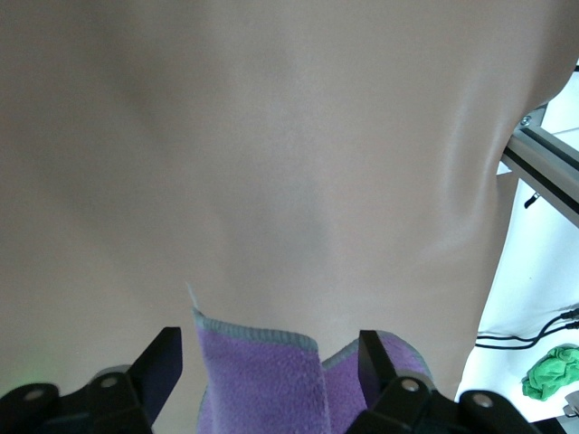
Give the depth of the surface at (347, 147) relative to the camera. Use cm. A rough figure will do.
38
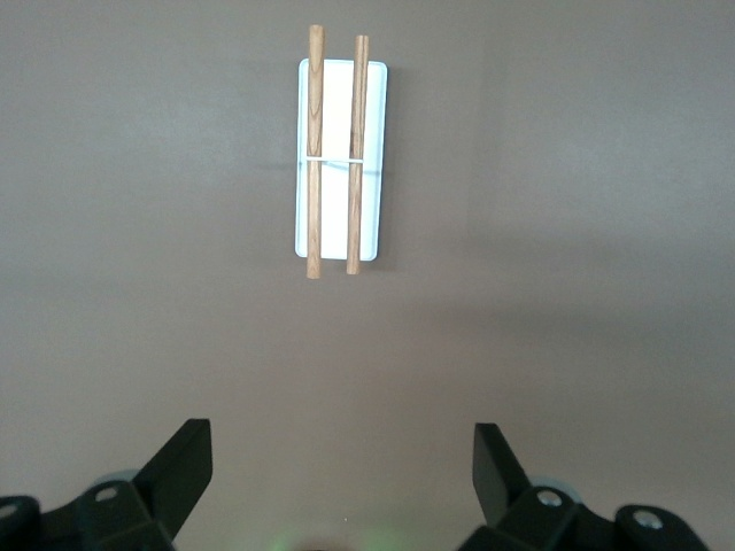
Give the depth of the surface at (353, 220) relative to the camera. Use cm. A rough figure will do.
47
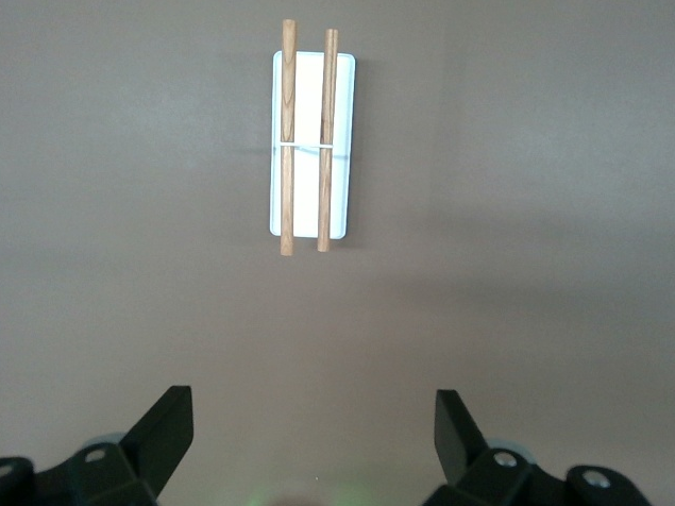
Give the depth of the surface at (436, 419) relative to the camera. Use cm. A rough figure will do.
15
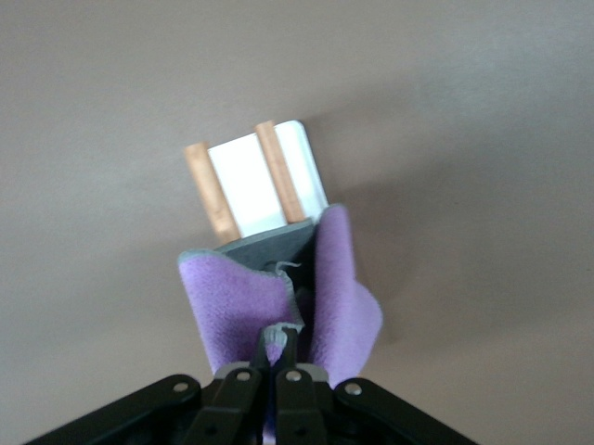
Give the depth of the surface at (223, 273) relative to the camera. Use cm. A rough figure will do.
23
